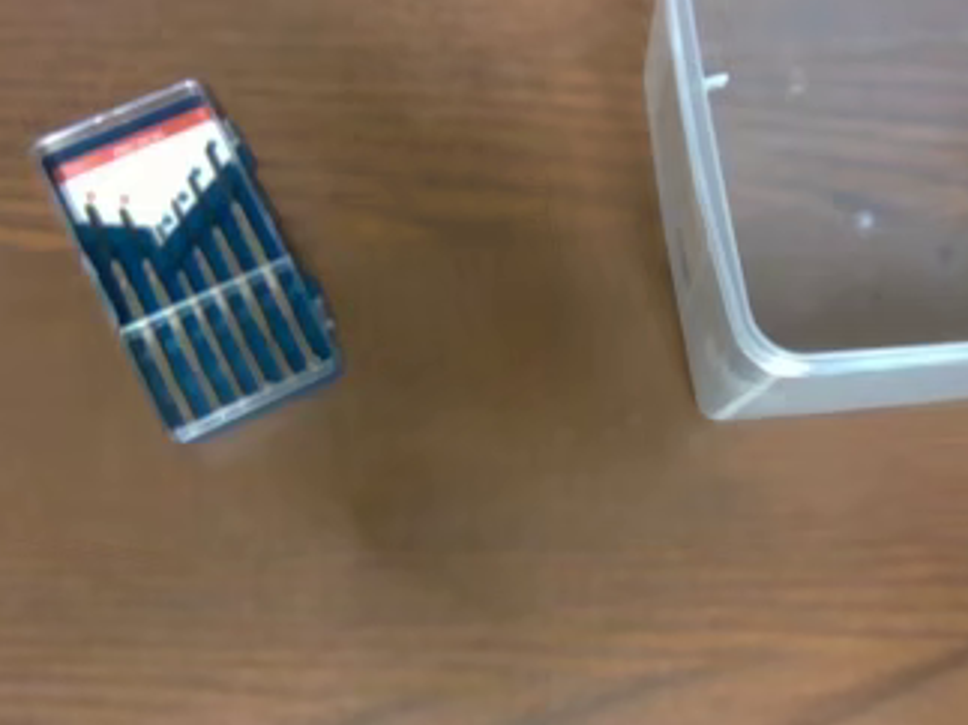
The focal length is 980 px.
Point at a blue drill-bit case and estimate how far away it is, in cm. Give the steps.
Position in the image: (217, 307)
Opposite edges: (103, 298), (273, 216)
Apparent span = √((273 − 103)² + (298 − 216)²) = 189 px
True span ≈ 7.1 cm
Distance = focal length × true span ÷ apparent span = 980 × 7.1 ÷ 189 = 36.8 cm
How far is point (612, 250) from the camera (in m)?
0.40
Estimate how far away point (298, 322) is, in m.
0.37
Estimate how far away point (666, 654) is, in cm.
36.7
